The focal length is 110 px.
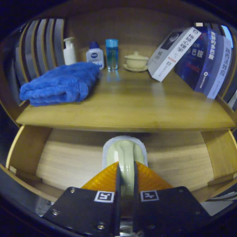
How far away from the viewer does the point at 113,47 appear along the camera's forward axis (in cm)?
27.3

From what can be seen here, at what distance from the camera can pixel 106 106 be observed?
0.20m

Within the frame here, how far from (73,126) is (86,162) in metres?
0.13

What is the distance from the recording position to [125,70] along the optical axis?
1.162 feet

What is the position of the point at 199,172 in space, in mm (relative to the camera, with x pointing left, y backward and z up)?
(-205, -184, -159)

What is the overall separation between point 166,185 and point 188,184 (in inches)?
7.41

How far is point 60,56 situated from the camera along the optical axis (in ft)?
1.02

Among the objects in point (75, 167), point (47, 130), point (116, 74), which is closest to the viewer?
point (75, 167)

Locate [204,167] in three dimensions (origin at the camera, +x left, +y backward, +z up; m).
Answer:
(-0.228, -0.189, -0.150)

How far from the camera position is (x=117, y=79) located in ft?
0.96

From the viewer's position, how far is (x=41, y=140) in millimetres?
248

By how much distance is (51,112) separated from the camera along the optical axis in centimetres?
19.1

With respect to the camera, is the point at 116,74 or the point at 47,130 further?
the point at 116,74

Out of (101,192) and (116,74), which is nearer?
(101,192)

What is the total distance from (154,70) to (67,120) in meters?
0.27

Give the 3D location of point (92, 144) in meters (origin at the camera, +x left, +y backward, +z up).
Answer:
(0.068, -0.269, -0.077)

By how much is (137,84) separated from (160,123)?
152mm

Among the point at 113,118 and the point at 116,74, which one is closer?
the point at 113,118

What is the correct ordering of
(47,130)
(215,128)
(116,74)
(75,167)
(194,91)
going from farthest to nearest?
(116,74) > (47,130) > (194,91) > (75,167) > (215,128)

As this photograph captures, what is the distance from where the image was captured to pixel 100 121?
6.63 inches

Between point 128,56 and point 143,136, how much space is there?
29.2 cm

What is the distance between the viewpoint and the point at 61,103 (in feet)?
0.69

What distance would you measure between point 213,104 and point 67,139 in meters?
0.42
